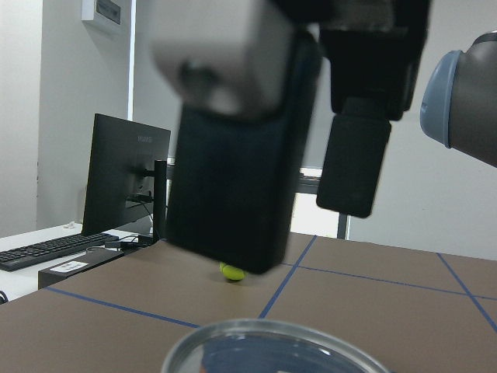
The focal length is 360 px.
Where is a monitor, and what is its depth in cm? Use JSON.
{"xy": [128, 157], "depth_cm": 108.3}
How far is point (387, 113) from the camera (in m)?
0.143
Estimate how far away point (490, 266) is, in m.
1.059
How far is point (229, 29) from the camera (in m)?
0.059
